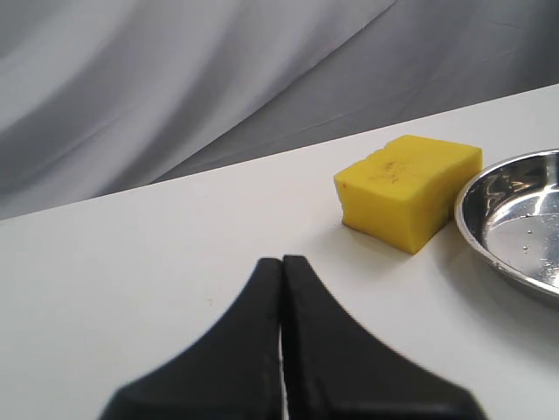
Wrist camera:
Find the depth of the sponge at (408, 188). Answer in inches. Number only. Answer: 15.5
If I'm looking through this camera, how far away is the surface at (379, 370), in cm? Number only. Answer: 6.3
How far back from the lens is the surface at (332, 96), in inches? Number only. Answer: 45.2
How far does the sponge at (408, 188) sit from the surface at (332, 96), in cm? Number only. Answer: 79.6
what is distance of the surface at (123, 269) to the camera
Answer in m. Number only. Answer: 0.500
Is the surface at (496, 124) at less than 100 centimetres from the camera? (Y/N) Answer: Y
